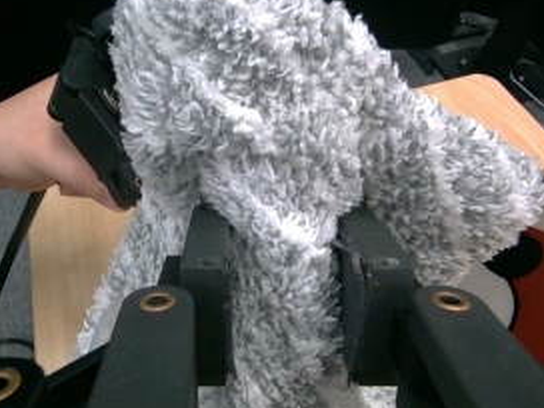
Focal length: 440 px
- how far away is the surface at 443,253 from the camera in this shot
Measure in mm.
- Roughly 97 millimeters
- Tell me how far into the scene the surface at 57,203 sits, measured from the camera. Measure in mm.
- Roughly 460 millimeters
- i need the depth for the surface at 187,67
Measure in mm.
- Roughly 80 millimeters
